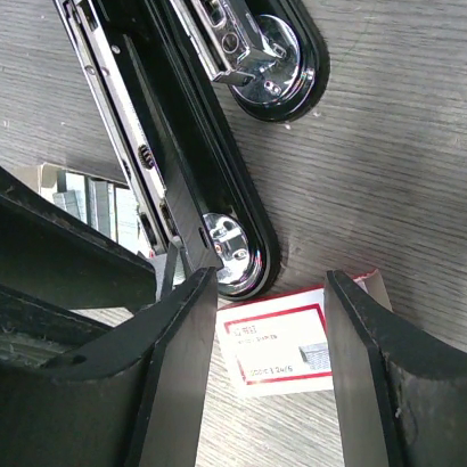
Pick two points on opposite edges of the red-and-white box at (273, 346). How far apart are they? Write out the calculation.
Actual size ≈ 3.5 cm
Endpoints: (268, 298), (278, 393)
Size in the image = √((278 − 268)² + (393 − 298)²) = 96 px
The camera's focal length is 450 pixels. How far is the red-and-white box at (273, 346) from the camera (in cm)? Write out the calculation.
Distance from the camera = focal length × actual size / size in the image = 450 × 3.5 / 96 = 16.4 cm
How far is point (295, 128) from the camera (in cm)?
16.1
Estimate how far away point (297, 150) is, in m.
0.162
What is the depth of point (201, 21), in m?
0.137
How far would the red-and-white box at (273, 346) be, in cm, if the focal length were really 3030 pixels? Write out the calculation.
Distance from the camera = focal length × actual size / size in the image = 3030 × 3.5 / 96 = 110.5 cm
